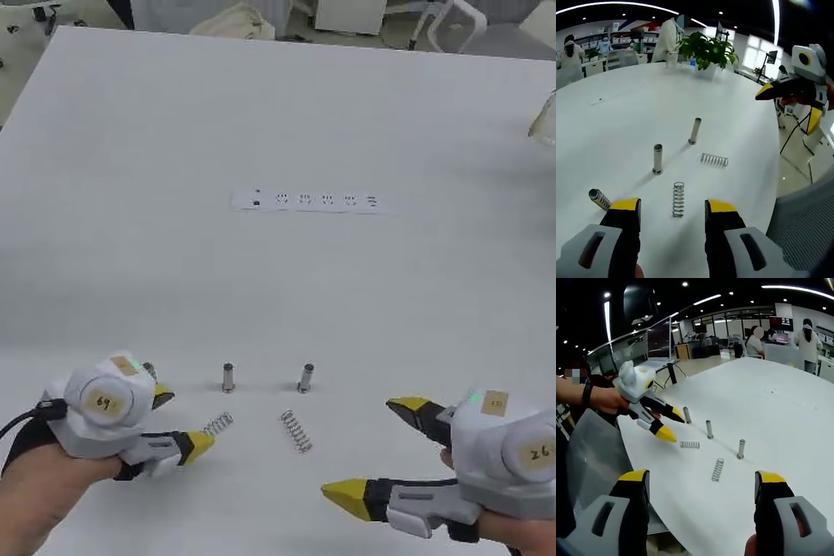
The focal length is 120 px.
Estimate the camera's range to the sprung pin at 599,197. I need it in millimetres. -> 86 mm.
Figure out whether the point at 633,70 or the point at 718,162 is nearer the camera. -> The point at 718,162.
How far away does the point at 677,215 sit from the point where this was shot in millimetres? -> 143 mm.
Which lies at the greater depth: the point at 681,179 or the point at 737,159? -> The point at 737,159.
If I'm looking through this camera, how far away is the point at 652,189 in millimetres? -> 164 mm.
